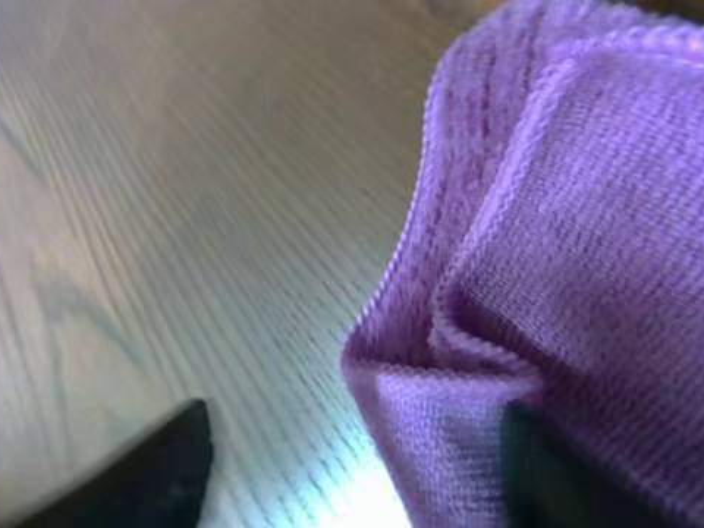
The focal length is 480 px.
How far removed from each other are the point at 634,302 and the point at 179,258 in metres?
0.170

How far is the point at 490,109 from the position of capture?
0.101m

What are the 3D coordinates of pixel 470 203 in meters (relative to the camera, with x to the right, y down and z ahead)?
(0.026, -0.013, 0.104)

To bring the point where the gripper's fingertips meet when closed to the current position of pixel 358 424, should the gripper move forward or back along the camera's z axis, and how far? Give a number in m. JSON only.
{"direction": "forward", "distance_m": 0.053}

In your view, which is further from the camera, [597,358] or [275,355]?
[275,355]

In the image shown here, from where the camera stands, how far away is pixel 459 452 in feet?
0.272

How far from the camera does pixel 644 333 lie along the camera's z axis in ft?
0.291

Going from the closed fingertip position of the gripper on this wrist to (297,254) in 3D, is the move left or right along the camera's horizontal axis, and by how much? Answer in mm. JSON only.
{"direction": "left", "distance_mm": 19}

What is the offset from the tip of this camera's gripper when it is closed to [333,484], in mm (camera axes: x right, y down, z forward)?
(-5, 35, 55)

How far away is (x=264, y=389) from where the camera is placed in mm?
169

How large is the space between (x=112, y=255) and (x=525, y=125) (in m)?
0.202

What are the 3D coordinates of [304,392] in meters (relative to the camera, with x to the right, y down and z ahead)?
(-0.016, 0.043, 0.160)

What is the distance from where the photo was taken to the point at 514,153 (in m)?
0.099

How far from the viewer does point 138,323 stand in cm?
21.1

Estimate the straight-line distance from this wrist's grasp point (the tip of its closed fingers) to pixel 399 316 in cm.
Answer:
3.0

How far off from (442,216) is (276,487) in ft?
0.366

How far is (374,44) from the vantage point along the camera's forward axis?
16.3 centimetres

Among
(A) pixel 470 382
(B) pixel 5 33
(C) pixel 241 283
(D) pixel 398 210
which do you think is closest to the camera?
(A) pixel 470 382

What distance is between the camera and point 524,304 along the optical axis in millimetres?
99

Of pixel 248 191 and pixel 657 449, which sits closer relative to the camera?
pixel 657 449

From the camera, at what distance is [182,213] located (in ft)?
0.672

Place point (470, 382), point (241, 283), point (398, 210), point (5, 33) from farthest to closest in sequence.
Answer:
1. point (5, 33)
2. point (241, 283)
3. point (398, 210)
4. point (470, 382)

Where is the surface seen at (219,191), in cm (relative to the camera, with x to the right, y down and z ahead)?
(-5.4, -3.0, 19.5)

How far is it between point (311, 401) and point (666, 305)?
0.108 m

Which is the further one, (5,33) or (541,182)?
(5,33)

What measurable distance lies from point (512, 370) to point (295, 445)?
3.80 inches

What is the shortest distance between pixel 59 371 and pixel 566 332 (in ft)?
0.802
